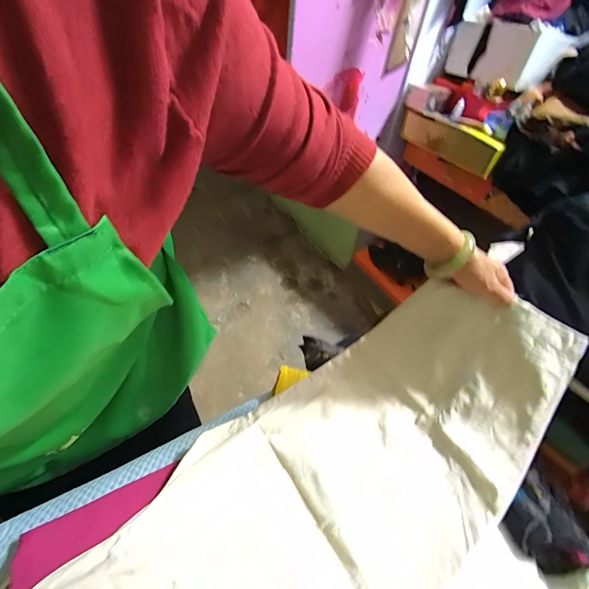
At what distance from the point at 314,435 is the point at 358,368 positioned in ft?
0.417

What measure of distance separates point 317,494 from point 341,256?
3.850 ft

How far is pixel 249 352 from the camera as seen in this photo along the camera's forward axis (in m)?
1.240

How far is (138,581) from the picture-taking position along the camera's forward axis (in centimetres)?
37.7

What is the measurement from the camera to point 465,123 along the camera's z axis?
90.6 cm

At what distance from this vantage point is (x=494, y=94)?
896mm

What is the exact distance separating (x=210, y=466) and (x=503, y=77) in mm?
1125

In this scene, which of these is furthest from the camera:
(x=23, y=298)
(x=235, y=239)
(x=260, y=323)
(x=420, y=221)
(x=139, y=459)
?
(x=235, y=239)

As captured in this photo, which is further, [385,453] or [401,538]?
[385,453]

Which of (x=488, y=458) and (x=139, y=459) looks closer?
(x=488, y=458)

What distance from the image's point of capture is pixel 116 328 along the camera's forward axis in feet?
0.769

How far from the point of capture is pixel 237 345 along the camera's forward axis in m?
1.259

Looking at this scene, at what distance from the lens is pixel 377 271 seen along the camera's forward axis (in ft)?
4.339

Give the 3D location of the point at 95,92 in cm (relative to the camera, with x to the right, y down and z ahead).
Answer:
(-9.7, -9.9, 16.3)

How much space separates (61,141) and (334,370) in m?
0.480

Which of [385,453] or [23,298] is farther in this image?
[385,453]

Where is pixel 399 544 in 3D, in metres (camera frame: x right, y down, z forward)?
(0.125, 0.298, 0.398)

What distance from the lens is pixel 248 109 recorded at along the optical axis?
238mm

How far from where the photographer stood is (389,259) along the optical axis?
1.263m

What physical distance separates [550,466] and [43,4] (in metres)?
0.670

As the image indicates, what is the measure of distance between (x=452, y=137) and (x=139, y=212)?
0.988 m

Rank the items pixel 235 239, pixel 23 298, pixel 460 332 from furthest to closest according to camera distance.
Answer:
1. pixel 235 239
2. pixel 460 332
3. pixel 23 298

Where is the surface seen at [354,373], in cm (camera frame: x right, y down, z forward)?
(9.7, 12.8, 54.4)
